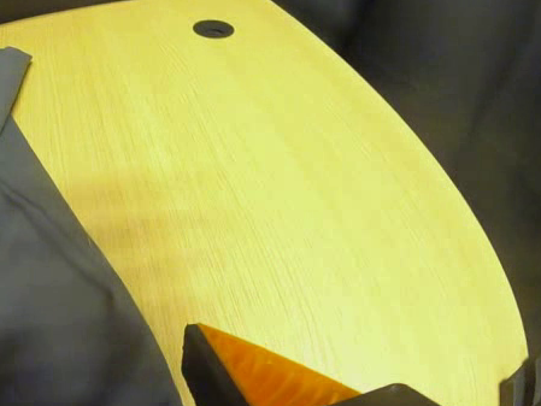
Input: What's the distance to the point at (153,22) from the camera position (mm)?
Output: 456 millimetres.
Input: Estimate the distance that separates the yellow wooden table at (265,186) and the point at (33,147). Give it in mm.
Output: 210 millimetres.
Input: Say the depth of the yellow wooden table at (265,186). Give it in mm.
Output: 323 millimetres.
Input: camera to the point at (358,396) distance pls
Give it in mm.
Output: 97 millimetres.
